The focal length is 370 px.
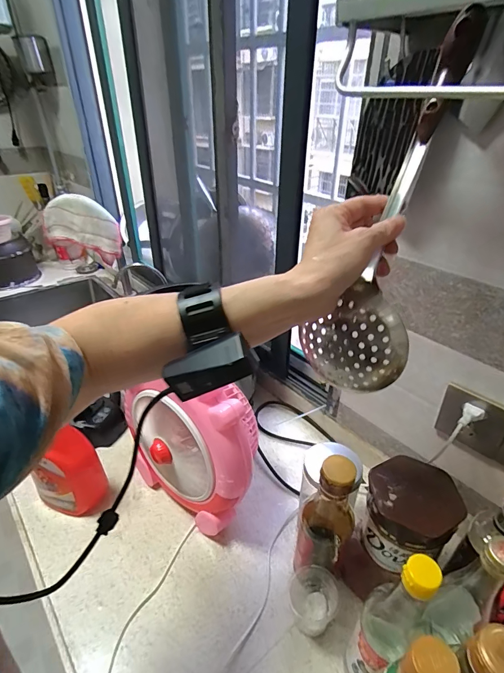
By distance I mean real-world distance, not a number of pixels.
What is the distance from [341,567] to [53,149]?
169.7cm

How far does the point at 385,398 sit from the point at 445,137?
389 millimetres

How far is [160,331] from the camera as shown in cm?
30.2

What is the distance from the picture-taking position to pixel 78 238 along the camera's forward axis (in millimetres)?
1056

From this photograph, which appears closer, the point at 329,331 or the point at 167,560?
the point at 329,331

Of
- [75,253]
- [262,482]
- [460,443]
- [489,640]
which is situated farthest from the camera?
[75,253]

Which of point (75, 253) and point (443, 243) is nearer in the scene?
point (443, 243)

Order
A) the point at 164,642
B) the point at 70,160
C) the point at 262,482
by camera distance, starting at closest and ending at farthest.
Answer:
the point at 164,642
the point at 262,482
the point at 70,160

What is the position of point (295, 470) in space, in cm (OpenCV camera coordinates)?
(8.6, 25.9, 68.5)

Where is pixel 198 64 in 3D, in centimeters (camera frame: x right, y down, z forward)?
(-16.9, -88.6, 129.3)

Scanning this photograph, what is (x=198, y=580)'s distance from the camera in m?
0.52

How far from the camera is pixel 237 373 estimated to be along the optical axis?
0.27 meters

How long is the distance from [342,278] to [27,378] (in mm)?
233

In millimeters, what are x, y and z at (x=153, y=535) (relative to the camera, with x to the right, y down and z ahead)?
(-157, 324, 582)

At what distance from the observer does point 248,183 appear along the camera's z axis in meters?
1.20

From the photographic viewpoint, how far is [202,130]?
1.59 meters

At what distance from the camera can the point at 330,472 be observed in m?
0.40

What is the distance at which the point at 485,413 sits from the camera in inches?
19.10

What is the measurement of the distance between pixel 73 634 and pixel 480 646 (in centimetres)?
48.0

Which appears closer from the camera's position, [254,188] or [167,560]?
[167,560]

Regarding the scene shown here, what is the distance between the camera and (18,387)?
231 millimetres

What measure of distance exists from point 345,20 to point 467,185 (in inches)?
8.35

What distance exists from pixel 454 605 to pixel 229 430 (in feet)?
1.05
